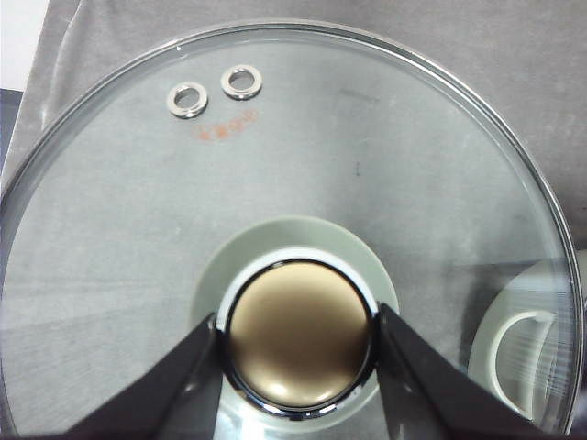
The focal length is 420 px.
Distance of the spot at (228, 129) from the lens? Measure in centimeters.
44.9cm
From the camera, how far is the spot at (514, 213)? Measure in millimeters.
432mm
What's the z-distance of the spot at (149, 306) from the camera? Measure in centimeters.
40.9cm
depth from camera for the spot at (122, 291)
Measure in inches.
16.2in
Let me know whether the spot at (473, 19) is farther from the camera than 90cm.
no
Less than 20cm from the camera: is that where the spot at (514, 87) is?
no
